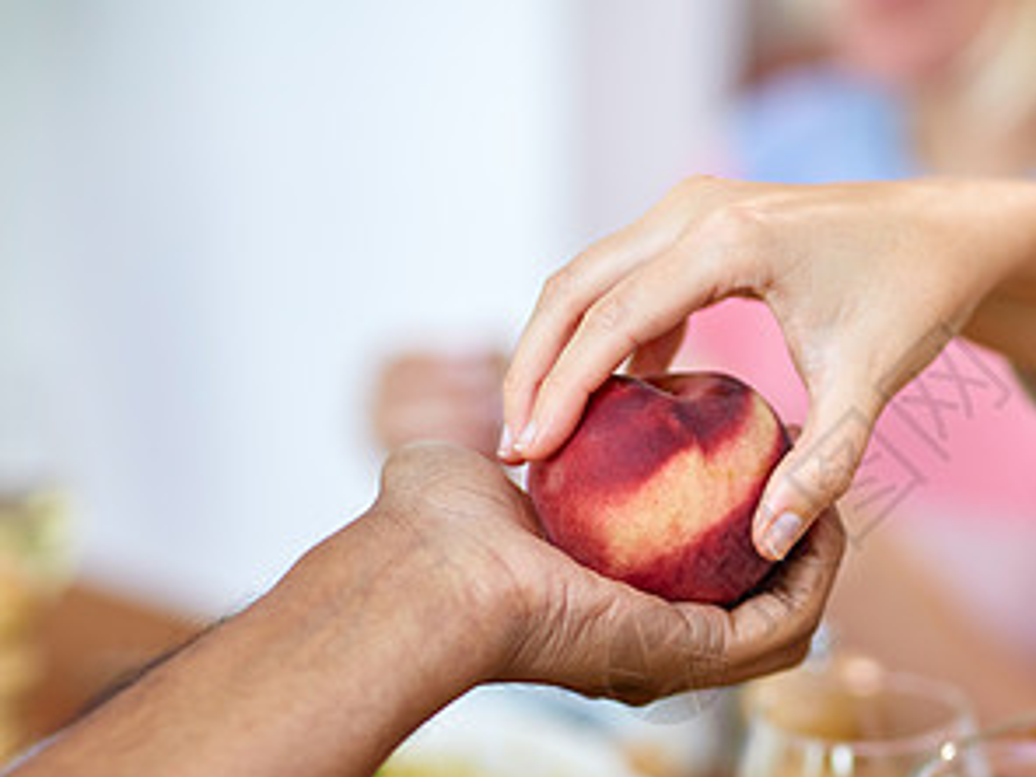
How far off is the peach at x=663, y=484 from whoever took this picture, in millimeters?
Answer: 661 millimeters
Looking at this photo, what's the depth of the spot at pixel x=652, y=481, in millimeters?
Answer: 661 millimeters
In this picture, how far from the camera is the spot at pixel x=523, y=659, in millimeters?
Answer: 622 millimeters
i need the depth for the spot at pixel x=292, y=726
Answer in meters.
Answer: 0.576 meters
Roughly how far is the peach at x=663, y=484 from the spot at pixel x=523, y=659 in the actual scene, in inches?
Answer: 2.7 inches
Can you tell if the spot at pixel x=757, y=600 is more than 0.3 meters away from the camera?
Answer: Yes
